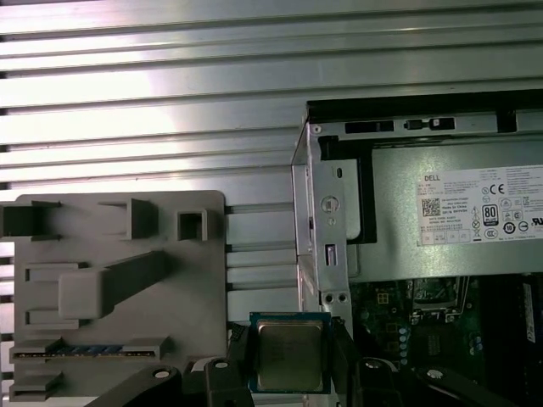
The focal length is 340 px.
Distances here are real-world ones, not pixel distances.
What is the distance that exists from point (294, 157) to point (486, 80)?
0.23 m

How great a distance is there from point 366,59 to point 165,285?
31.7 cm

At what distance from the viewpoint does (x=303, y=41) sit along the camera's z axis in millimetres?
356

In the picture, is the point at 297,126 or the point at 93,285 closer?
the point at 93,285

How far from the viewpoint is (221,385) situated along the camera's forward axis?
9.3cm

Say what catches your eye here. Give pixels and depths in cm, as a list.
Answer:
- green memory stick (85, 349): 32.9 cm
- cpu (289, 356): 14.7 cm

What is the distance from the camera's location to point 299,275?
333 mm

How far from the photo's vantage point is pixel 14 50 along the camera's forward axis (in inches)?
14.16

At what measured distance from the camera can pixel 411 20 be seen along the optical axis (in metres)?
0.36

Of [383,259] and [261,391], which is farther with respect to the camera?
[383,259]

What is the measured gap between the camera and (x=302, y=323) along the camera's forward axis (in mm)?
148

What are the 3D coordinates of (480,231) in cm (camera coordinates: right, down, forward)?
(12.0, 1.3, 19.1)

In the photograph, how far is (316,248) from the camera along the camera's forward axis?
0.585ft

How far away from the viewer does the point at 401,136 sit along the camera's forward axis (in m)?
0.18

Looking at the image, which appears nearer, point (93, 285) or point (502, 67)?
point (93, 285)

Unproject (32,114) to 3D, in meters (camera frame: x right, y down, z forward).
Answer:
(-0.257, -0.100, 0.356)

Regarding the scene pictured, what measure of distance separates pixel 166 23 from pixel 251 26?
0.09 meters

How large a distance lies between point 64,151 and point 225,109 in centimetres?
17.7
